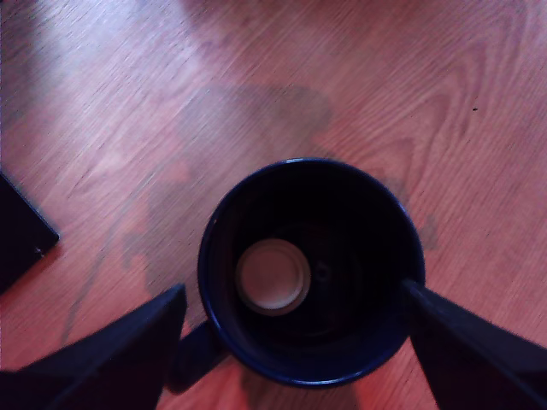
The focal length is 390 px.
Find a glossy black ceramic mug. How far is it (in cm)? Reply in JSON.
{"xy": [355, 235], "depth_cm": 20.1}
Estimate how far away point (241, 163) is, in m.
0.250
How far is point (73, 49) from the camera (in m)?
0.279
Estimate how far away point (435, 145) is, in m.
0.244
